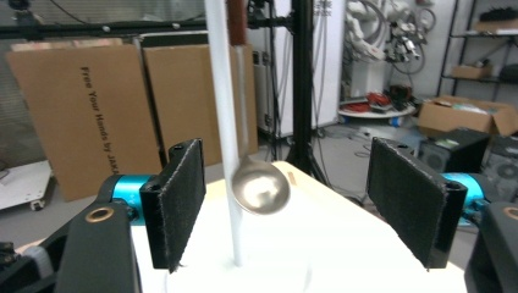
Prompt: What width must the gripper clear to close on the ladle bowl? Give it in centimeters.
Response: Just about 6.5 centimetres.

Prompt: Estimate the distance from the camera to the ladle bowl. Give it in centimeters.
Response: It's roughly 29.7 centimetres from the lens.

